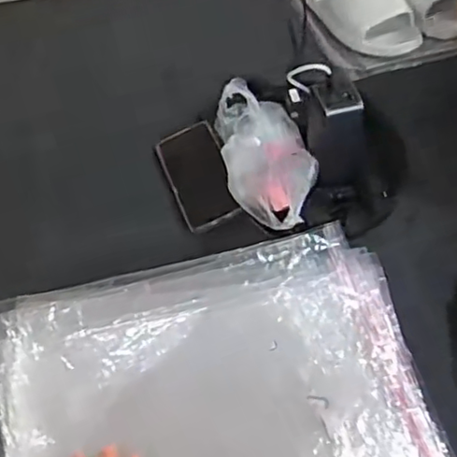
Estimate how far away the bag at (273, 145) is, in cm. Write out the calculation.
Edge pixels: (225, 85), (303, 223)
Real size ≈ 18.7 cm
Size in the image = √((303 − 225)² + (223 − 85)²) = 159 px
Focal length ≈ 590 px
Depth = focal length × real size / size in the image = 590 × 18.7 / 159 = 69.4 cm
